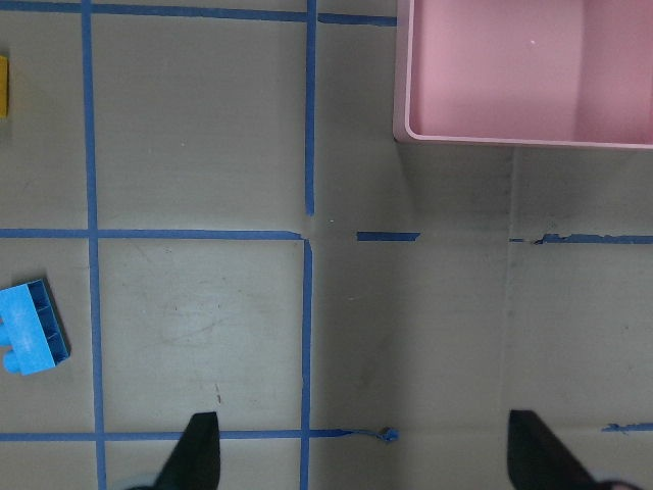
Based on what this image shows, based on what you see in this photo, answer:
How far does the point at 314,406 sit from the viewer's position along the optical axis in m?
0.566

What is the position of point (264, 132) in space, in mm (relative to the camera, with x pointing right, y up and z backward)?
(-72, 128, -527)

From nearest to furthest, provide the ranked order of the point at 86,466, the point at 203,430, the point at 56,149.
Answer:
the point at 203,430
the point at 56,149
the point at 86,466

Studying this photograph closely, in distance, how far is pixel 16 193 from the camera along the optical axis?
517 millimetres

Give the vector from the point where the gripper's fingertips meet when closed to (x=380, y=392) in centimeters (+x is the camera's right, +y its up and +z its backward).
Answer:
(4.9, -11.8, -40.9)

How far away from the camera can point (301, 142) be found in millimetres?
531

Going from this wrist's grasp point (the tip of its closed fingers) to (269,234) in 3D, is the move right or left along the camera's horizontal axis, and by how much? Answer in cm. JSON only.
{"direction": "left", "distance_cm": 8.0}

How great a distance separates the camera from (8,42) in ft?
1.637

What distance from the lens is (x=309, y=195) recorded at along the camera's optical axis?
0.538 metres

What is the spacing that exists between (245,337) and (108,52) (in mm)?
346

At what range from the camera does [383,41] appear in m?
0.524

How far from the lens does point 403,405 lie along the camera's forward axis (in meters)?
0.573

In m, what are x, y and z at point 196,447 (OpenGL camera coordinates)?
(-0.035, -0.052, -0.123)

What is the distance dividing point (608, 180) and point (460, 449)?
14.61 inches

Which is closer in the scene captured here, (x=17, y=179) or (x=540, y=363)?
(x=17, y=179)

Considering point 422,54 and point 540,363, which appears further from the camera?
point 540,363

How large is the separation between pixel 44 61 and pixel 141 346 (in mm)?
327

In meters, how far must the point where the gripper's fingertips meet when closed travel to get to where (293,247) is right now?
0.391

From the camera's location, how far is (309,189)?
53.7cm

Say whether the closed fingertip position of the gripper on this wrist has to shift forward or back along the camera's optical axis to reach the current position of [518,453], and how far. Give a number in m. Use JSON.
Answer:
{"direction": "back", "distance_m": 0.024}

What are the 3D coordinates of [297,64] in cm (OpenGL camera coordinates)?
(-3.5, 20.1, -52.2)

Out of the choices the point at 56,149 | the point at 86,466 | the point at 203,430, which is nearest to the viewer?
the point at 203,430

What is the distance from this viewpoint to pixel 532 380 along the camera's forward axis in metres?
0.581

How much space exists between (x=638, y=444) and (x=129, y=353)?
64.0 centimetres

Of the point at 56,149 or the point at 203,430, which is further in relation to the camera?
the point at 56,149

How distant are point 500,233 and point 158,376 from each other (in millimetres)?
433

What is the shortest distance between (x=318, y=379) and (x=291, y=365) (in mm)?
37
